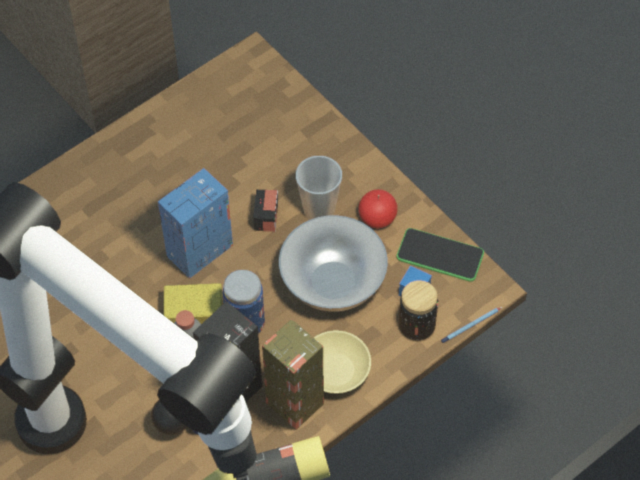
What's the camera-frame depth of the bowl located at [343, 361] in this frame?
9.0 feet.
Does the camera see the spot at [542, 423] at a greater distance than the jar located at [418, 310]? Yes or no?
Yes.
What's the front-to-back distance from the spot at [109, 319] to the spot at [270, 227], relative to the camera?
2.7 feet.
